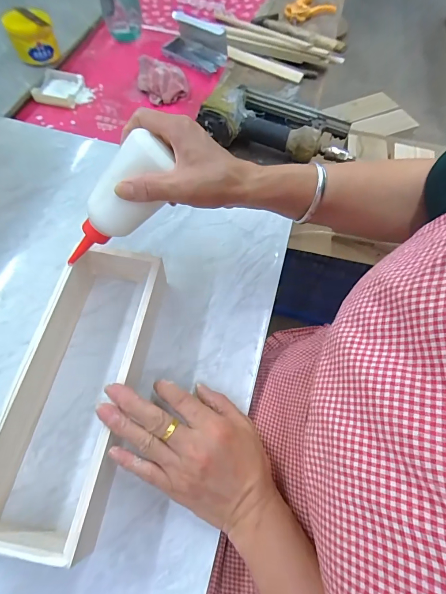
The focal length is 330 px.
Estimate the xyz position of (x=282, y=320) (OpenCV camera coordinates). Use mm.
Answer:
(205, 82, 1130)

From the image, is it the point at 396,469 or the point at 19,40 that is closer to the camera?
the point at 396,469

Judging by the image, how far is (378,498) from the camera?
0.153m

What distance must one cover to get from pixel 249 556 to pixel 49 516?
0.605ft

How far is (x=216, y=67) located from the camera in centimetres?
64.2

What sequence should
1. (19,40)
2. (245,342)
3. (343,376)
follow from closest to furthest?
(343,376) → (245,342) → (19,40)

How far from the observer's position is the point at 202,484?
0.905 ft

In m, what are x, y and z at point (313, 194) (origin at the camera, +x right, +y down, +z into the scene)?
(0.088, -0.100, 0.319)

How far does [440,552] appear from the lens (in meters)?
0.128

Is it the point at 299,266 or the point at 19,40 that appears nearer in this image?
the point at 19,40

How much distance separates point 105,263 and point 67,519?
10.16 inches

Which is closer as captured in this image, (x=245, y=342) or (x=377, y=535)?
(x=377, y=535)

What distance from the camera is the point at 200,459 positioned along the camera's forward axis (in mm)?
275

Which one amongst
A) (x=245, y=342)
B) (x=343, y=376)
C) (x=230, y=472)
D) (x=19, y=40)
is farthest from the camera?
(x=19, y=40)

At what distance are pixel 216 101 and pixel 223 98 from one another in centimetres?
1.3

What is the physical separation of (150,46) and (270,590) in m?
0.924

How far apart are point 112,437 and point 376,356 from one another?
22.6 cm

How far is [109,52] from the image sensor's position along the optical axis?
0.700m

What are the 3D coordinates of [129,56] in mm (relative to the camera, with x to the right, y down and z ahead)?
(-198, -511, 694)

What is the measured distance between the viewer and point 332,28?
761 mm

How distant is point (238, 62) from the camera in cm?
67.9

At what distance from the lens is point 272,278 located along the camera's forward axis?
1.410ft

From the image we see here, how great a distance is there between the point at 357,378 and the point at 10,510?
0.332m
